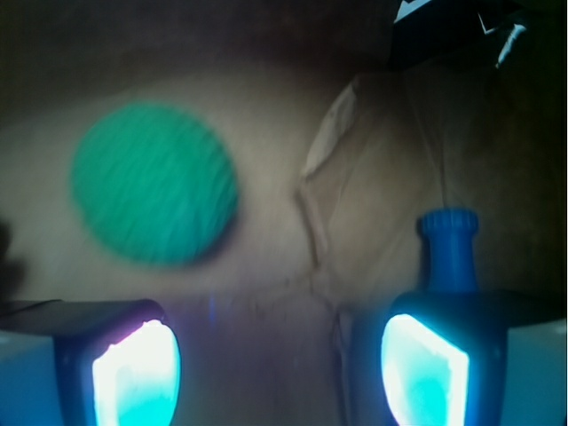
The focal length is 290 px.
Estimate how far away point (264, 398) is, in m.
0.091
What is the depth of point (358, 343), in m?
0.097
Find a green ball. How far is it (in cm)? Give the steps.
Position in the image: (154, 188)
Opposite edges: (99, 239), (209, 129)
Size in pixels = sqrt((209 - 99)^2 + (239 - 129)^2) = 156 px
True size ≈ 5.0 cm
Distance from the camera = focal length * true size / size in pixels = 290 * 5.0 / 156 = 9.3 cm
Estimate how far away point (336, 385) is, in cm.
9.4
